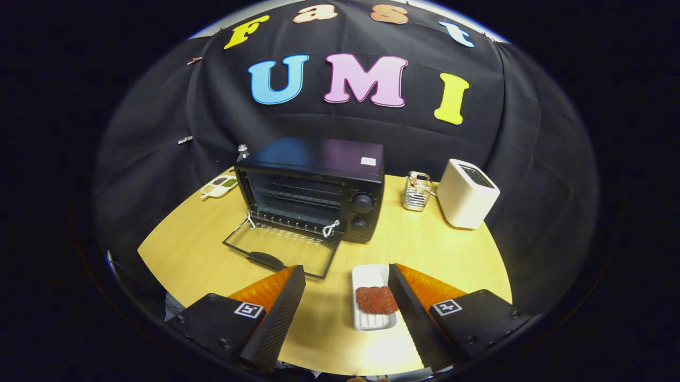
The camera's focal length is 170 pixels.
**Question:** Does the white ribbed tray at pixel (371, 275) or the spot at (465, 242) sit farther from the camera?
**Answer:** the spot at (465, 242)

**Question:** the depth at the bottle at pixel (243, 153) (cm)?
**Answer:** 46.3 cm

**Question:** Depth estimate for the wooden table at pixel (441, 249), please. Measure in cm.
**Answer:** 36.9 cm

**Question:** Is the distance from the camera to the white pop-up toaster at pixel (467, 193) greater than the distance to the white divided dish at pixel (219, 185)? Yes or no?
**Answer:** no

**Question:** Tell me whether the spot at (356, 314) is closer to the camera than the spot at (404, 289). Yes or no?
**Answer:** no

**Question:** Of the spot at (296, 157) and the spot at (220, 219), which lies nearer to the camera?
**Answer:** the spot at (296, 157)

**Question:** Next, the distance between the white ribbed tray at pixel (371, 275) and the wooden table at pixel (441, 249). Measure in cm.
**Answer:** 21.0 cm

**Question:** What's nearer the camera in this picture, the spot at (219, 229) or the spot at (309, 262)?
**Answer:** the spot at (309, 262)

